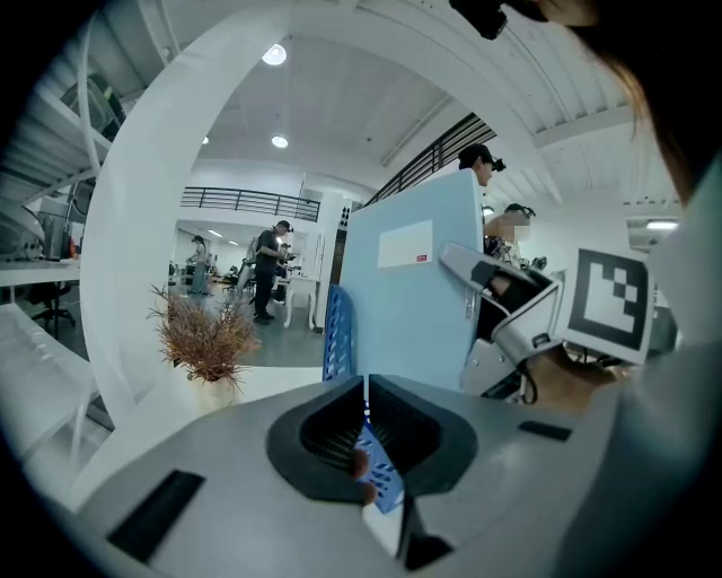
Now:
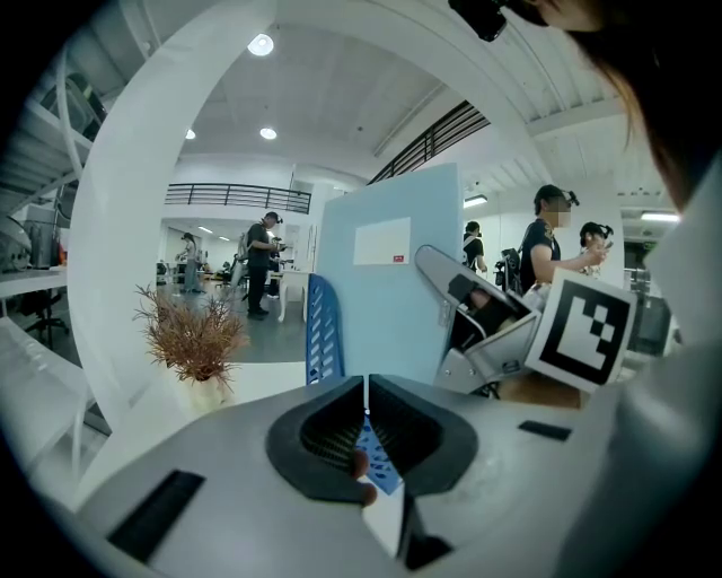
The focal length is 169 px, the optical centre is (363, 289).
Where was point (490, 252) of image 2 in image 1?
hidden
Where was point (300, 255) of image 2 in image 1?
[308, 262]
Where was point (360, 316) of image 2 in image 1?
[372, 324]
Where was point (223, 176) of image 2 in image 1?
[235, 182]
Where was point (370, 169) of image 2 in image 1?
[378, 179]
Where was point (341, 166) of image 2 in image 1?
[350, 176]
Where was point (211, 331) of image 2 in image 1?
[225, 333]
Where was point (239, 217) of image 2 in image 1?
[249, 222]
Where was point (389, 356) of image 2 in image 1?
[400, 362]
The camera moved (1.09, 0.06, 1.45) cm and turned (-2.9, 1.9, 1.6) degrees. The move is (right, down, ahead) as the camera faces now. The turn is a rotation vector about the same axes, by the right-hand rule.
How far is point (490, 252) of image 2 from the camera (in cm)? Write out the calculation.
Match in image 1: hidden, so can't triangulate
Depth by eye ≈ 256.6 cm
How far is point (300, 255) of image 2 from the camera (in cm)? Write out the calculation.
Match in image 1: (308, 262)
Lens distortion: small
Corrected for the turn = (308, 262) rotated by (2.9, -1.9, -1.6) degrees = (300, 254)
Disparity in y = 254 - 255 = -1 px, too small to triangulate
Depth by eye ≈ 395.9 cm
